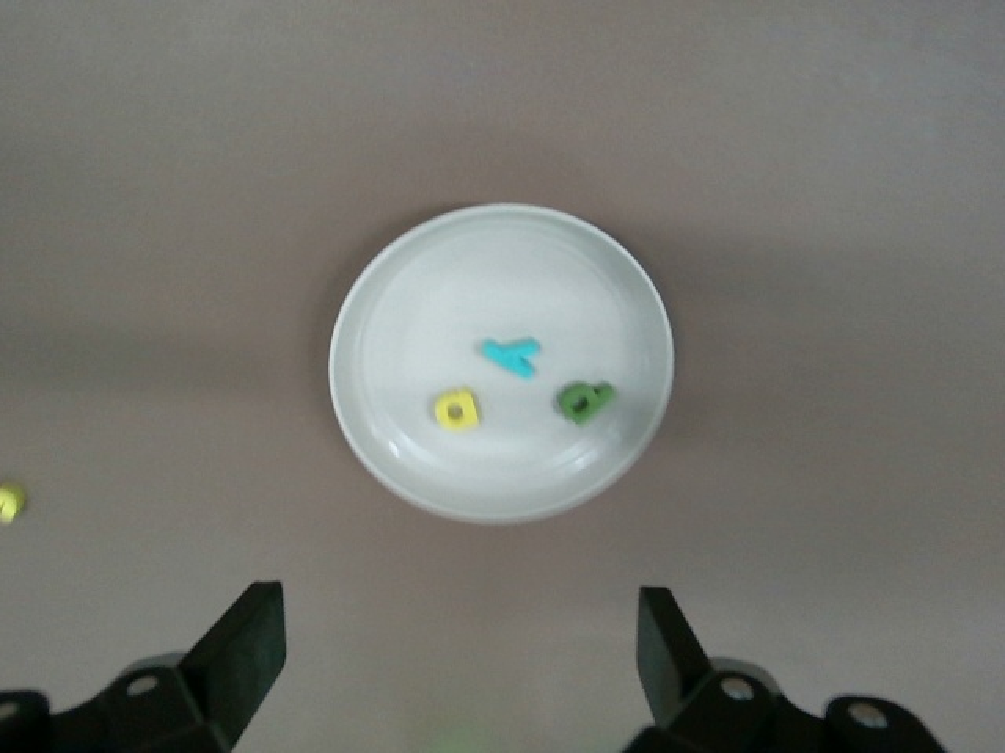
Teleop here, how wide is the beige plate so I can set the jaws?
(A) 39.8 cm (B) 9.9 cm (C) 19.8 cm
(C)
